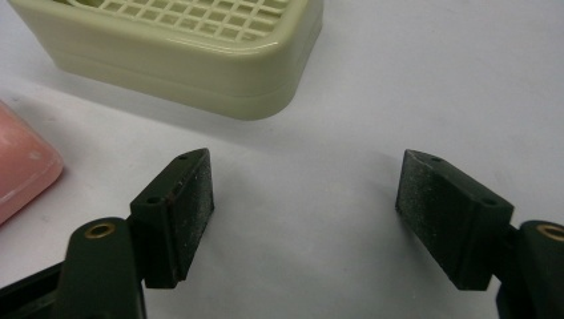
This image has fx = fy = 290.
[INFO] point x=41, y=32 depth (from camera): 0.118 m
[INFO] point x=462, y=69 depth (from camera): 0.139 m
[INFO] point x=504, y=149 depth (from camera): 0.117 m
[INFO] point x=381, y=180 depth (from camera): 0.110 m
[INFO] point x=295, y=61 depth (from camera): 0.116 m
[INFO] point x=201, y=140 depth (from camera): 0.118 m
